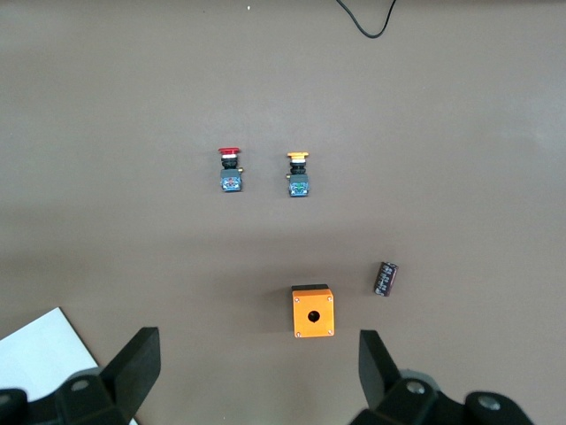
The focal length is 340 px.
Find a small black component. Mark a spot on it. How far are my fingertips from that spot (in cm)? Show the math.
Where the fingertips would meet: pixel (262, 338), depth ≈ 16.4 cm
Small black component: pixel (387, 270), depth ≈ 65.9 cm
Forward = object depth - fingertip depth = 65.9 - 16.4 = 49.5 cm
Right of the fingertips ≈ 20.8 cm
Down from the fingertips ≈ 4.9 cm
Straight-line distance = √(forward² + right² + down²) = √(49.5² + 20.8² + 4.9²) = 53.9 cm
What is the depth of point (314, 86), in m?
0.631
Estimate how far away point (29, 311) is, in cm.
66.5
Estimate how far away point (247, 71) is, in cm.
62.4
